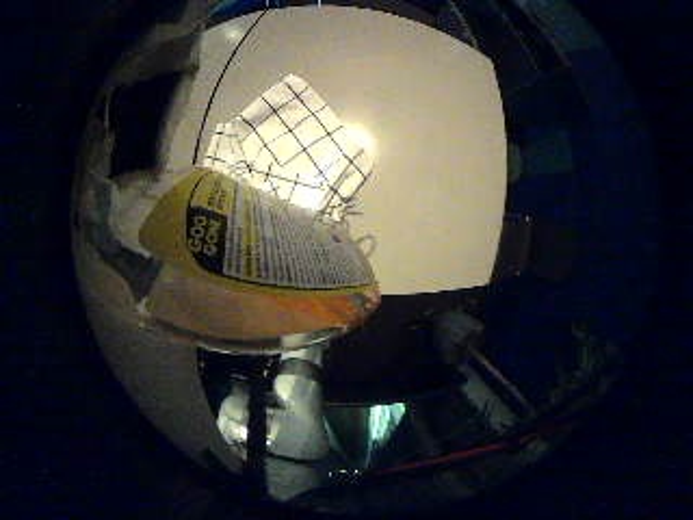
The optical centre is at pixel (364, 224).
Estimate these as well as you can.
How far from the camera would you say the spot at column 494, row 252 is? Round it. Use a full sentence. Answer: Relative to the camera, the spot at column 494, row 252 sits at a depth of 40 centimeters.
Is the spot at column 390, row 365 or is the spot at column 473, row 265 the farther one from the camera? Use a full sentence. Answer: From the camera's viewpoint, the farther of the spot at column 390, row 365 and the spot at column 473, row 265 is the spot at column 390, row 365.
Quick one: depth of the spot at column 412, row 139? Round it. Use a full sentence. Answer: The camera sees the spot at column 412, row 139 at a depth of 33 centimeters.
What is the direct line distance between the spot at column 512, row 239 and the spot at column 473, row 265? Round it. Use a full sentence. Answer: In the real scene, the spot at column 512, row 239 and the spot at column 473, row 265 are separated by 109 centimeters, point to point.
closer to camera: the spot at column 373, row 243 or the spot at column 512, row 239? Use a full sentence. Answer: In the depth comparison of the spot at column 373, row 243 and the spot at column 512, row 239, the closer one is the spot at column 373, row 243.
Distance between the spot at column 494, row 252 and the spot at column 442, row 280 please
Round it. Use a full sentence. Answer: The Euclidean distance from the spot at column 494, row 252 to the spot at column 442, row 280 measures 20 centimeters.
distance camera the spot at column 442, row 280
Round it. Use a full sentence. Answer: The estimated depth of the spot at column 442, row 280 from the camera is 37 centimeters.
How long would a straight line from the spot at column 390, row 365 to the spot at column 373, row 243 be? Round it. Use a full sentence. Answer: Measured point to point, the spot at column 390, row 365 and the spot at column 373, row 243 are 196 centimeters apart.
